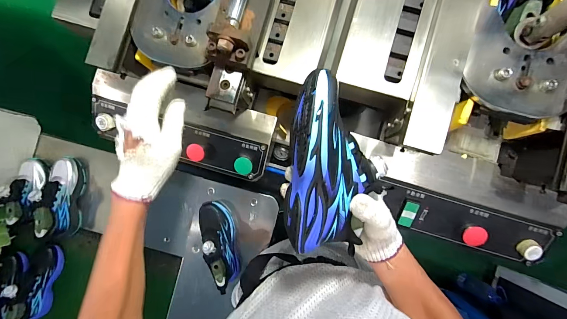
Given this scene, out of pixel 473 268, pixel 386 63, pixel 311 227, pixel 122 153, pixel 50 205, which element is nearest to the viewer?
pixel 311 227

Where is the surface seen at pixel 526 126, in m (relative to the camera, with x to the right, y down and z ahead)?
(0.397, -0.055, 0.458)

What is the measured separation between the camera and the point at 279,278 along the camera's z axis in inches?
19.73

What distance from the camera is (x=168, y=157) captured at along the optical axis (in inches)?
14.92

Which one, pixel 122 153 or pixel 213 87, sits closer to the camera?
pixel 122 153

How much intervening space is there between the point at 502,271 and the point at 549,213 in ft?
3.723

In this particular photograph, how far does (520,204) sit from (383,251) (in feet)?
1.076

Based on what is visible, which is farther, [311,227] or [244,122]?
[244,122]

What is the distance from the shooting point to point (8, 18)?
65.17 inches

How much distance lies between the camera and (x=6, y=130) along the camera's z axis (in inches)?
29.89

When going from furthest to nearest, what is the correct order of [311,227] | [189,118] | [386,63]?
[189,118] > [386,63] > [311,227]

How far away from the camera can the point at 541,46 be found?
0.440 meters

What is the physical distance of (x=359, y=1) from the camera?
0.461 metres

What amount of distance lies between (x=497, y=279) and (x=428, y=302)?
52.93 inches

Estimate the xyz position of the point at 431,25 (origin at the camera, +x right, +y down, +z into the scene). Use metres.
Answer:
(0.235, -0.213, 0.446)

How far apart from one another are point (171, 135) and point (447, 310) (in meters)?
0.456

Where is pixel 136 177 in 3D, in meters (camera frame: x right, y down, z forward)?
(-0.191, 0.023, 0.364)

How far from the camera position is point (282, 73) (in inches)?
20.65

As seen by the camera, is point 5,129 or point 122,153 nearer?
point 122,153

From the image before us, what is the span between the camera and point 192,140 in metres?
0.615

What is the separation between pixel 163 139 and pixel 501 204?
23.38 inches

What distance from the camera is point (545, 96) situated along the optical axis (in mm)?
424

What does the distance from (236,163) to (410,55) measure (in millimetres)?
388
